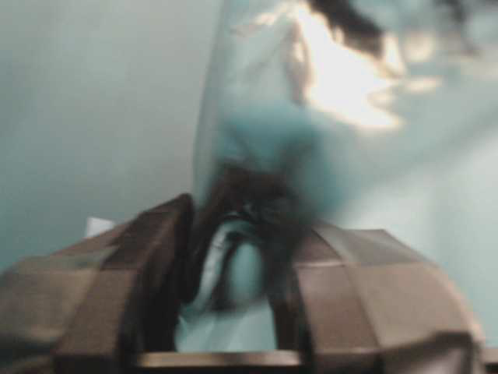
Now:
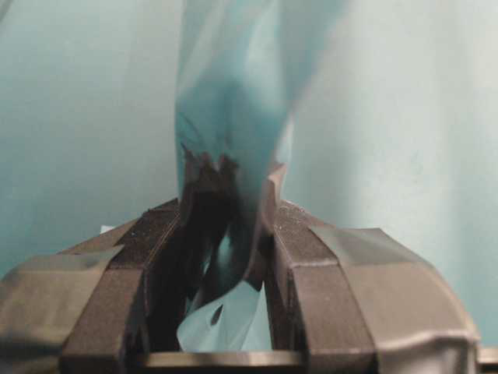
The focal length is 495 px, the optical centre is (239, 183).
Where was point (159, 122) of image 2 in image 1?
[164, 133]
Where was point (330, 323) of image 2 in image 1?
moved
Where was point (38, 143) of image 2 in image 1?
[45, 143]
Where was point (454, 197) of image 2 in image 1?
[439, 226]
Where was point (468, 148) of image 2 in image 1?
[453, 182]
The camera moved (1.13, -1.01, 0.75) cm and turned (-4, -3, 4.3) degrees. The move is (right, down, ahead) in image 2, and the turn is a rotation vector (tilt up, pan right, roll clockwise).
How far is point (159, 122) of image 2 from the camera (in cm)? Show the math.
In image 1: (164, 133)
Lens distortion: small
Without the rotation = (164, 133) rotated by (4, 3, -4.3) degrees = (185, 103)
Parallax in x = 185 − 159 = 26 px
Pixels from centre = 185 − 239 = -54 px
Depth = (focal length × move right − pixels from centre × move ahead) ÷ parallax = (495 × 1.13 − (-54) × 0.75) ÷ 26 = (559.35 − (-40.5)) ÷ 26 = 599.85 ÷ 26 = 23.1 cm
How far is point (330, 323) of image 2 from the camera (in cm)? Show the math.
In image 1: it moved, so can't triangulate
Depth ≈ 7.0 cm
